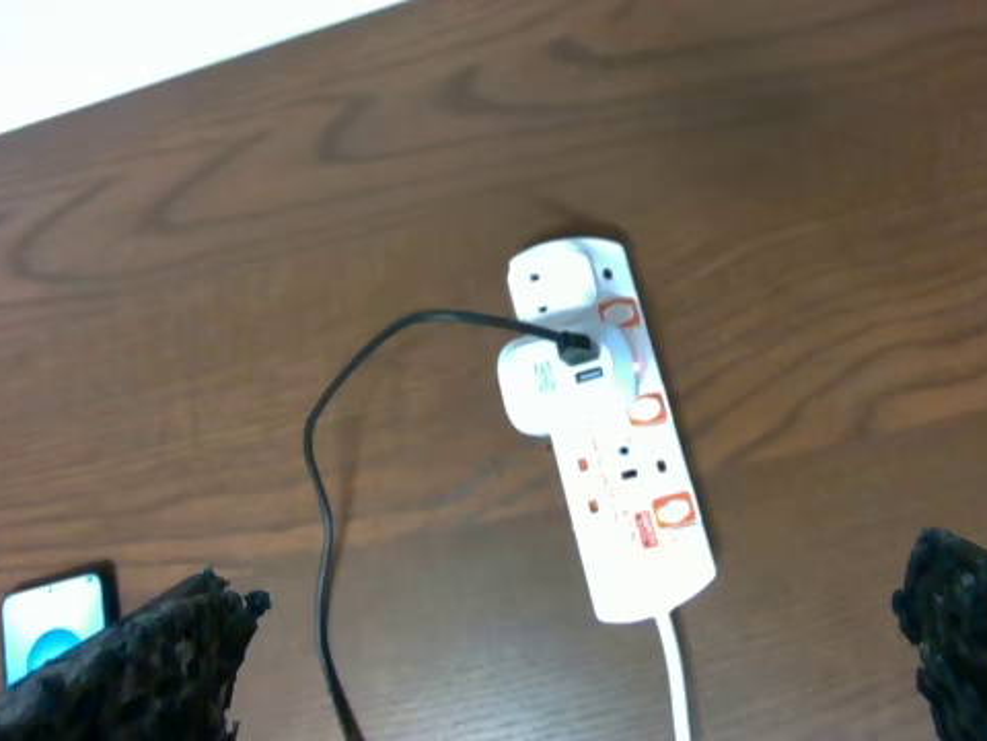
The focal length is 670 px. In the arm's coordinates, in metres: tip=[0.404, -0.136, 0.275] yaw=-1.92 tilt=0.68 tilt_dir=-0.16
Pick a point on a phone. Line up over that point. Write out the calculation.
Phone: at (58, 608)
Spot straight below the gripper: (618, 551)
Offset right in the image ≈ -0.347 m
Offset up in the image ≈ -0.041 m
Image right, in the arm's axes = (cos(yaw), sin(yaw)) = (cos(-1.92), sin(-1.92)) = (-0.342, -0.940)
Image up, in the arm's axes = (-sin(yaw), cos(yaw)) = (0.940, -0.342)
Move = offset right × image right + offset up × image up = -0.347 × (-0.342, -0.940) + (-0.041) × (0.940, -0.342) = (0.080, 0.340) m
Target = tip + move = (0.404, -0.136) + (0.080, 0.340) = (0.484, 0.204) m
Length of the move = √(0.080² + 0.340²) = 0.349 m
Lined up before the move (within 0.02 m)? 0.349 ≥ 0.02, so no
